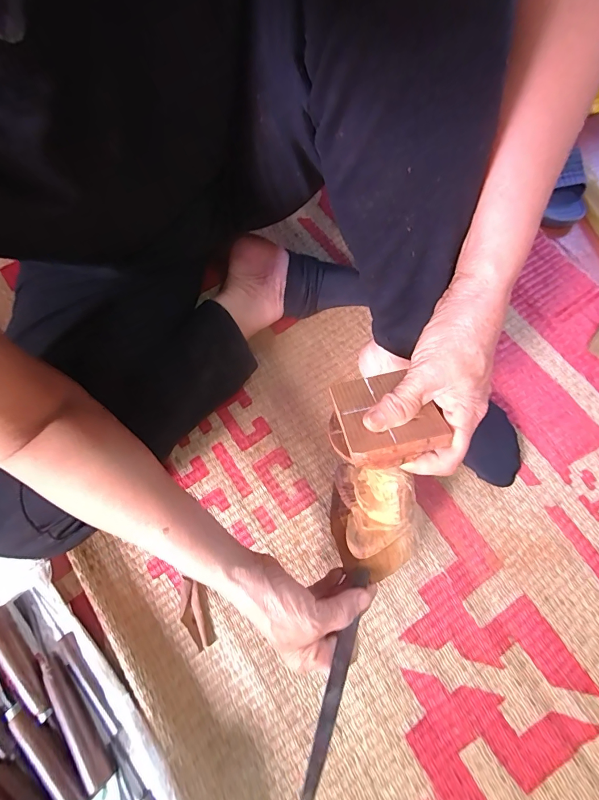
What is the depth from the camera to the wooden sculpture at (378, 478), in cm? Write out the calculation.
Edge pixels: (389, 372), (387, 577)
Physical span across the view ≈ 17.8 cm
Span in the image = √((389 − 387)² + (577 − 372)²) = 205 px
Focal length ≈ 390 px
Distance from the camera = focal length × physical span / span in the image = 390 × 17.8 / 205 = 33.9 cm
